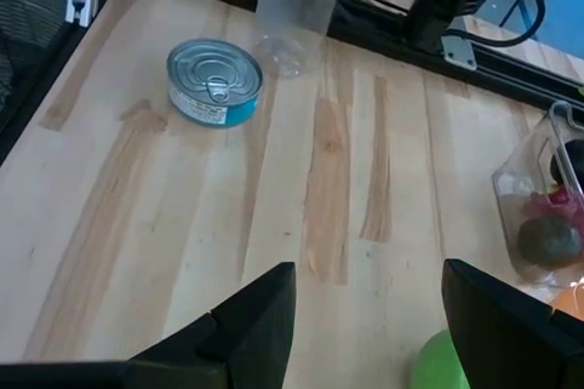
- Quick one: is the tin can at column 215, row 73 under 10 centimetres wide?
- yes
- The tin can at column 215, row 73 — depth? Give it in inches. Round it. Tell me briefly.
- In camera coordinates, the tin can at column 215, row 73 has a depth of 14 inches.
